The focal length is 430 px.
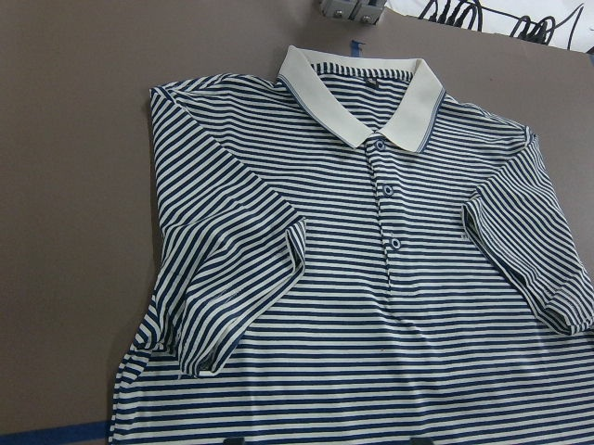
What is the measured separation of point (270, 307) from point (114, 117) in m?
0.196

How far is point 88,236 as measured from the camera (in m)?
0.305

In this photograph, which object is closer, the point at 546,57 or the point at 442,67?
the point at 442,67

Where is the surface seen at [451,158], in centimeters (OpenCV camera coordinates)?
(15.9, -6.9, 44.7)

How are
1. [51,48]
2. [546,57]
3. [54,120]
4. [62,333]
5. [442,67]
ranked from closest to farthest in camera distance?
1. [62,333]
2. [54,120]
3. [51,48]
4. [442,67]
5. [546,57]

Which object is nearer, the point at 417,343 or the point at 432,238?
the point at 417,343

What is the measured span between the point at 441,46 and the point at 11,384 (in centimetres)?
53.1

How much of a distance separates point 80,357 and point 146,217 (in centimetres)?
10.5

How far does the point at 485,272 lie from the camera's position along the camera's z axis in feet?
1.324

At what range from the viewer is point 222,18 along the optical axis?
421 mm

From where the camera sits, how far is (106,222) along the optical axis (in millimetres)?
312

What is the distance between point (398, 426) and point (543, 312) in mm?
186

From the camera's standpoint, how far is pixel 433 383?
1.135 ft

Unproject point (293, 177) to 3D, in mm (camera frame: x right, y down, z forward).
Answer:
(-3, -42, 377)

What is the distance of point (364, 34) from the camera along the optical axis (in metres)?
0.478

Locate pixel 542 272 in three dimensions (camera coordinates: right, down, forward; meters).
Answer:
(0.238, 0.046, 0.419)

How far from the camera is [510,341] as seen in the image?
38.4cm

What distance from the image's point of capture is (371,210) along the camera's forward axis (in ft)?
1.270

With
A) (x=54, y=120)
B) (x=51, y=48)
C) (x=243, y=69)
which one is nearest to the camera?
(x=54, y=120)

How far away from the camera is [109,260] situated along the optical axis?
0.996 feet

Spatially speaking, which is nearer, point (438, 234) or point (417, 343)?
point (417, 343)

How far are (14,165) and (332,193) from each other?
246mm

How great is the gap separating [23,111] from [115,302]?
163 millimetres
